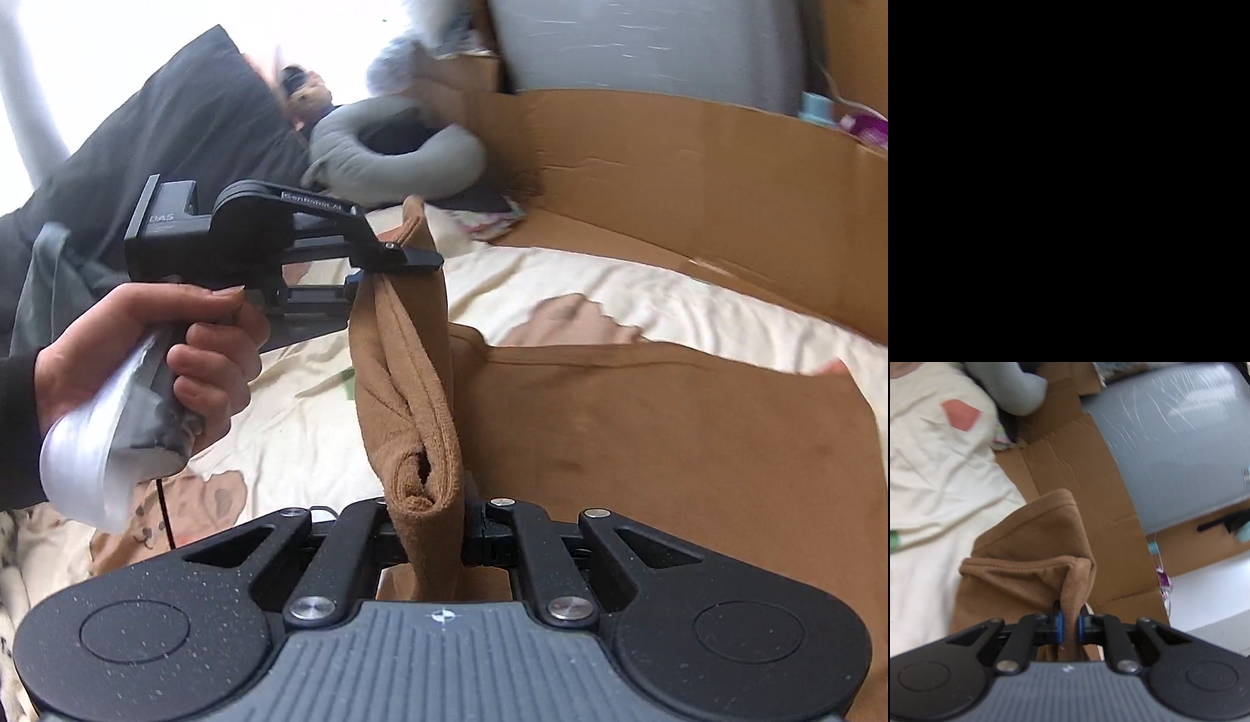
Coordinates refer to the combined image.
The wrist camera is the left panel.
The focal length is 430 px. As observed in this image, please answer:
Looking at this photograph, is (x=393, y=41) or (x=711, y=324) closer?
(x=711, y=324)

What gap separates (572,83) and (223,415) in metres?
0.664

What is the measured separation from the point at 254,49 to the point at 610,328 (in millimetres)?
793

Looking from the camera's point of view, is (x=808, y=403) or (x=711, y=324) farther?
(x=711, y=324)

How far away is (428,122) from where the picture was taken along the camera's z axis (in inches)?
28.53

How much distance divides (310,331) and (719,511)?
0.973 ft

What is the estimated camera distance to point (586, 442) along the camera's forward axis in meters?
0.329

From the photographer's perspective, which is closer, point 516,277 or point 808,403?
point 808,403

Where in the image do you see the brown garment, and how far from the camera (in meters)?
[656,442], 0.309 meters

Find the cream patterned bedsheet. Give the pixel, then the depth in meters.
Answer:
(595, 296), 0.477 meters

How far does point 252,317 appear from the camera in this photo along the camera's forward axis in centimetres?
21.5

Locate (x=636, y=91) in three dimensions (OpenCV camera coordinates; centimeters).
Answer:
(25.7, -36.4, 46.4)

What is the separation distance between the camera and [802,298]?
0.401 metres

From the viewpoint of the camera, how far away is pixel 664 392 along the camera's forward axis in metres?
0.339

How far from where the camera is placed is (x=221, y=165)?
0.601 metres

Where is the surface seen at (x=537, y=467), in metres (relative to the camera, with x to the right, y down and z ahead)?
(0.072, 0.082, 0.326)

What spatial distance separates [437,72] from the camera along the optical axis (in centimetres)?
67.7

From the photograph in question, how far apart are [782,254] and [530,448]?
0.402m

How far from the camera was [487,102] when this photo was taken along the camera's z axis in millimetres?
665
